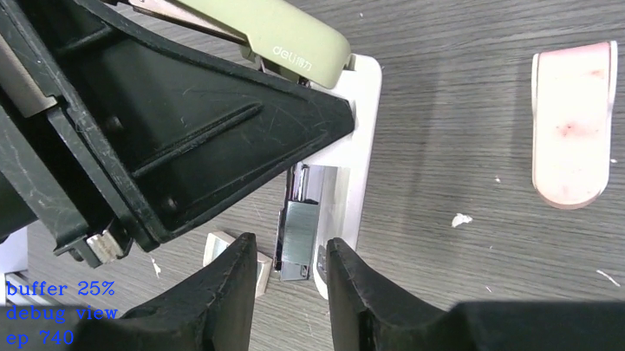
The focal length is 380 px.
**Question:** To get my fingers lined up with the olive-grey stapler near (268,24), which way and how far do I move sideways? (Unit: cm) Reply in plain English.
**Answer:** From here, 0.7 centimetres left.

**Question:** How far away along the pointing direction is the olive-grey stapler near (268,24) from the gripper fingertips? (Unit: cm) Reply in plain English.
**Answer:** 4.1 centimetres ahead.

